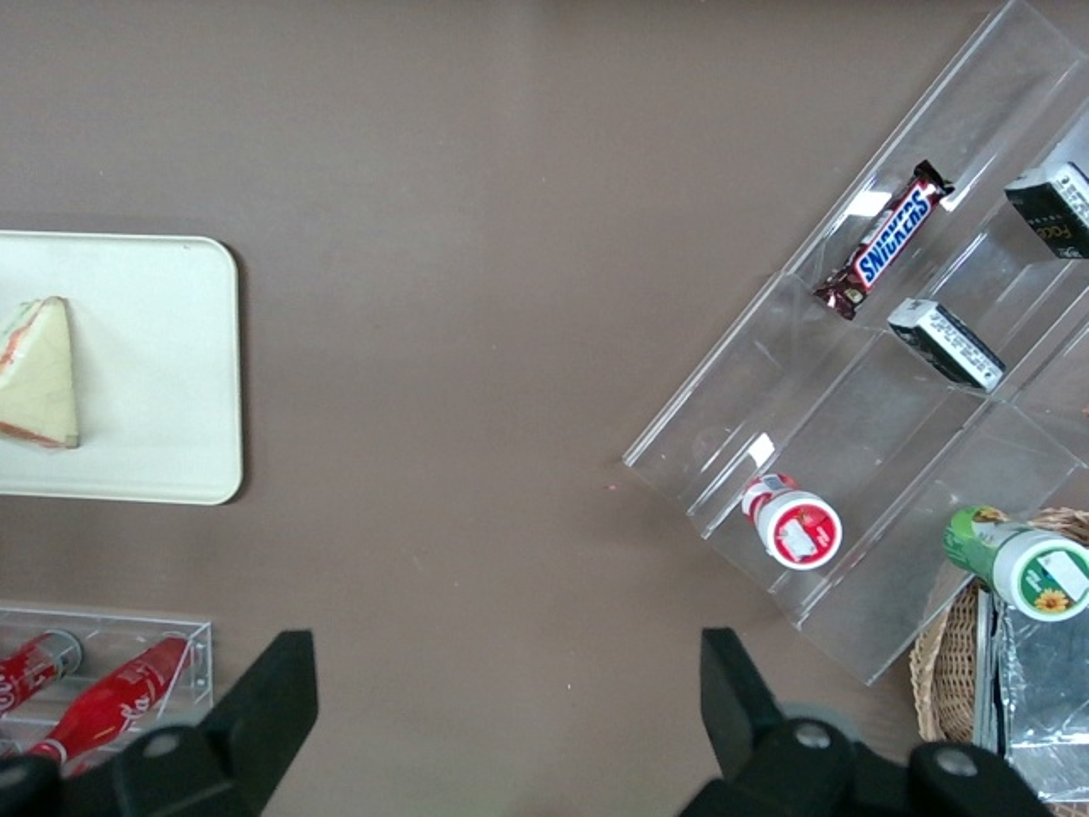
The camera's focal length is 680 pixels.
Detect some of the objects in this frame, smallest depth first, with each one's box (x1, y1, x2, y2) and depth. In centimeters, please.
- white red bottle: [742, 473, 842, 570], 43.3 cm
- chocolate bar: [815, 160, 953, 320], 51.7 cm

